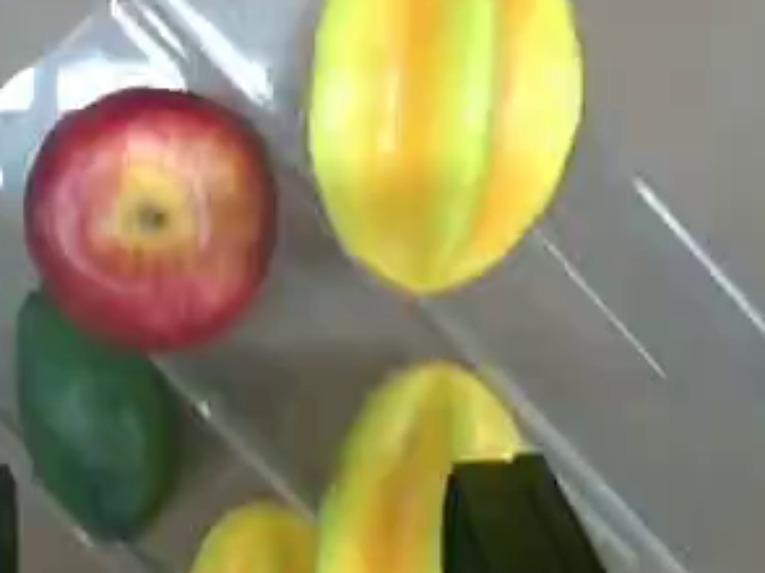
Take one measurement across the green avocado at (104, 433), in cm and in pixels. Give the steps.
Actual span ≈ 8.0 cm
Opposite edges: (16, 345), (169, 498)
Apparent span = √((169 − 16)² + (498 − 345)²) = 216 px
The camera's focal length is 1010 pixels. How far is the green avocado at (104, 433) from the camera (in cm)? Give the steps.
Depth = focal length × actual span ÷ apparent span = 1010 × 8.0 ÷ 216 = 37.4 cm
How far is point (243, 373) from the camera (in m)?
0.447
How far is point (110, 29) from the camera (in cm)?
43.6
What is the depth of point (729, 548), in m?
0.480
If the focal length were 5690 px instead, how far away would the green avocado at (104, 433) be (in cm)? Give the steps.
Depth = focal length × actual span ÷ apparent span = 5690 × 8.0 ÷ 216 = 210.7 cm
